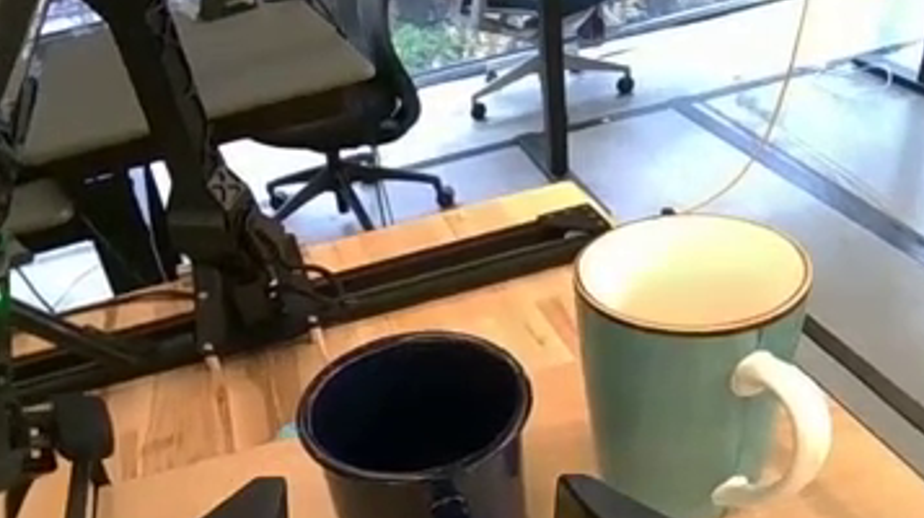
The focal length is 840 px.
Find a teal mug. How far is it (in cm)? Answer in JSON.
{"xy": [689, 283], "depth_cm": 34.7}
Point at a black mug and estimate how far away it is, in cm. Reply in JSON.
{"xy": [415, 407], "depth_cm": 41.5}
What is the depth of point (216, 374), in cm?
83.6
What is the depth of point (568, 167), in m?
3.205
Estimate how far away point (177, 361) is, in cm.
86.5
